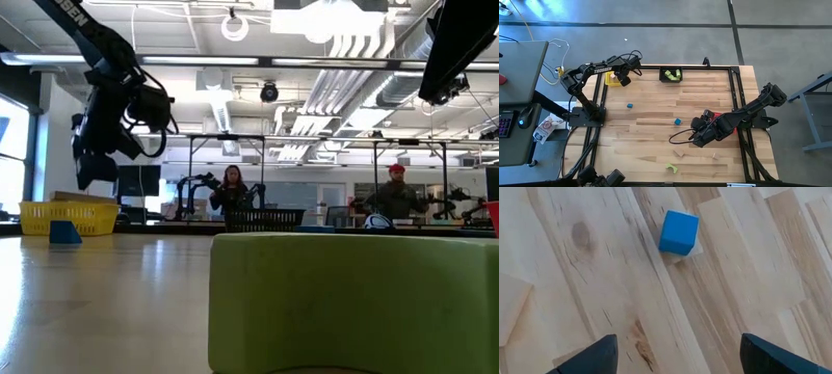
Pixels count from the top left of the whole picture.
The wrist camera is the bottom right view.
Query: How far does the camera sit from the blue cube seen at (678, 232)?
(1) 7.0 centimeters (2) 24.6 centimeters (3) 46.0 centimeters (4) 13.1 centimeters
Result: (2)
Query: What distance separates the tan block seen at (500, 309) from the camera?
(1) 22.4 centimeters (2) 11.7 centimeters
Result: (1)
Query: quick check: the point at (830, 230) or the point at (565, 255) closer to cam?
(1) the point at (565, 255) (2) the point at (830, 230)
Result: (1)
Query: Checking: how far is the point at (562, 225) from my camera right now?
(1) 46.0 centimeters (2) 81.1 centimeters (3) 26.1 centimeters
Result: (3)
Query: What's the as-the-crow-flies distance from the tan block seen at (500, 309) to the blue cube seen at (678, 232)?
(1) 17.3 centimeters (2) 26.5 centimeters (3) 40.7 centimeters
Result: (1)
